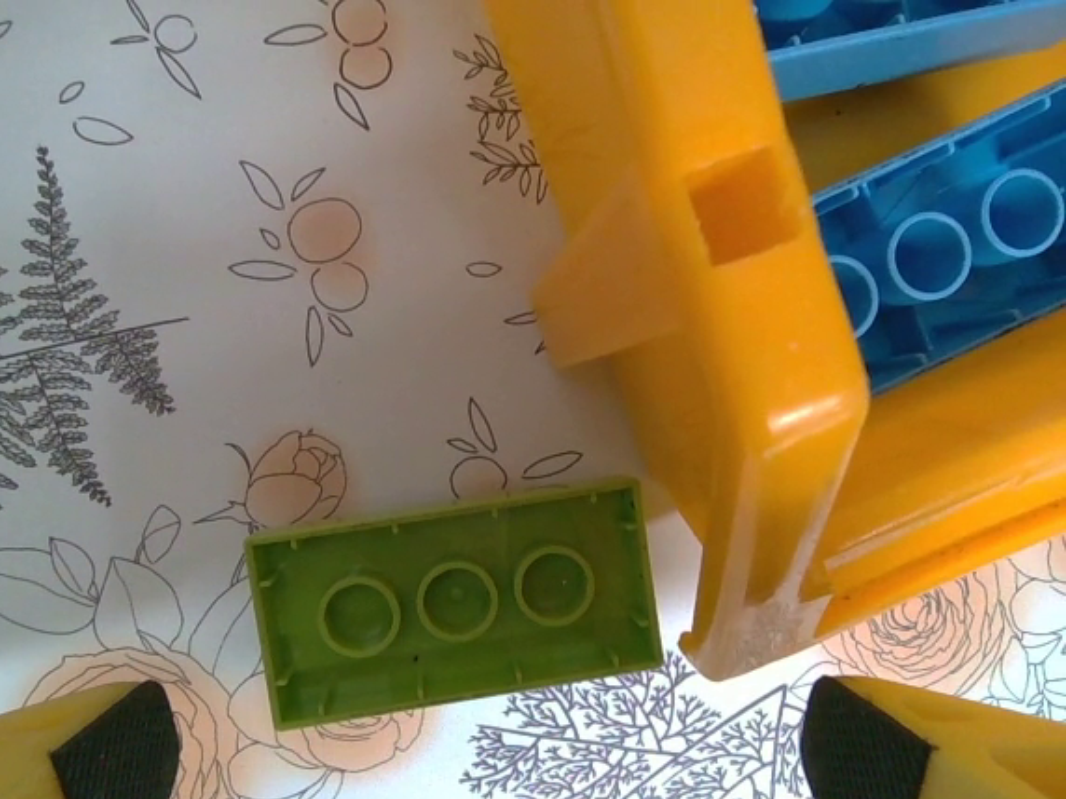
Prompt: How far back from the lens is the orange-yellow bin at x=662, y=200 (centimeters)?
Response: 6.0 centimeters.

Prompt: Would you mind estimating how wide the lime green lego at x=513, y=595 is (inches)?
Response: 1.2 inches.

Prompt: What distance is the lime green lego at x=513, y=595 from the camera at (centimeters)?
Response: 11.9 centimeters.

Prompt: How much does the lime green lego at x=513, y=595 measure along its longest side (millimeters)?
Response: 63 millimeters.

